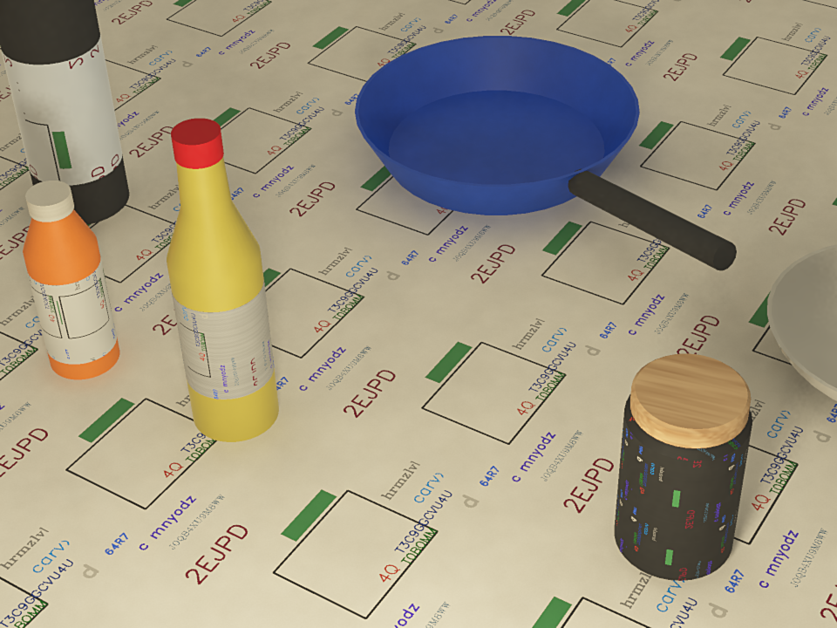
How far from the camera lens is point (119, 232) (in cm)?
120.3

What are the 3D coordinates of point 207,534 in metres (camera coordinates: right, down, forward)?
(-0.135, 0.141, 0.949)

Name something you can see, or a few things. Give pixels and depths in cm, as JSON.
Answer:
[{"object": "bottle", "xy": [219, 295], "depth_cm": 93.1}, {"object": "pan", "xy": [514, 133], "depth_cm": 129.3}]

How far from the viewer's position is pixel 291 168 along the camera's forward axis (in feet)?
4.158

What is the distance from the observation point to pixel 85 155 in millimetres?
1173

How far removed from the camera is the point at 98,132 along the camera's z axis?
1.171m

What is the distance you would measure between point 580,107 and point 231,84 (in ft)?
1.066

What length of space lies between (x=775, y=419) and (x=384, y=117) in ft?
1.510

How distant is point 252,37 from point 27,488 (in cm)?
61.0

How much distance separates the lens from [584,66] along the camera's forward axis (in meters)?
1.315

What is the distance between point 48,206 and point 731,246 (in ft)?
1.552

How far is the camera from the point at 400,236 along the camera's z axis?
1.188 m

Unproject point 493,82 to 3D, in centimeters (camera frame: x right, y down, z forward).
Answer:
(6.9, -21.1, 134.8)

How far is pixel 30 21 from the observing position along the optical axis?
1.093 meters

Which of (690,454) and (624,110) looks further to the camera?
(624,110)

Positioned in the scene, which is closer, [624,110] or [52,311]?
[52,311]

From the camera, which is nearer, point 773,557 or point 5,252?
point 773,557

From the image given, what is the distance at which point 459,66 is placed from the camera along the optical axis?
134.3 centimetres
